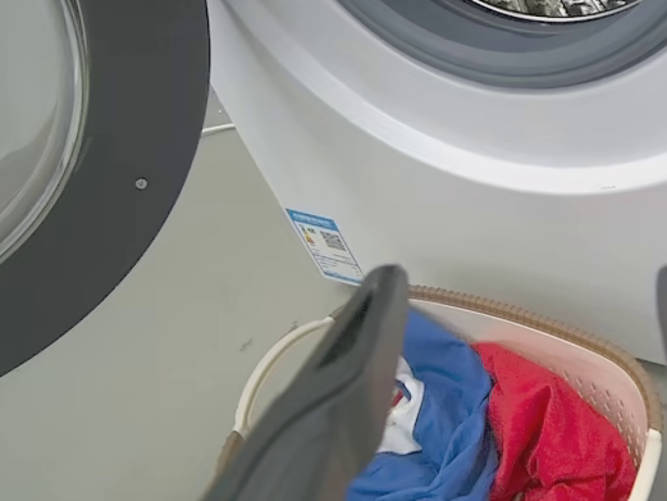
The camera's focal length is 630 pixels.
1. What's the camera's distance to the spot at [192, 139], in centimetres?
Roughly 53 cm from the viewpoint.
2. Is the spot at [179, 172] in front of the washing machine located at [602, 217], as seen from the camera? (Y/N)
N
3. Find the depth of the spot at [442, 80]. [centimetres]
Roughly 47 cm.
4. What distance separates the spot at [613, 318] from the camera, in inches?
About 21 in.
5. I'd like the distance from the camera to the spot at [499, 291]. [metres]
0.60 m or so.
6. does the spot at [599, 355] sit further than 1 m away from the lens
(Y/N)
N
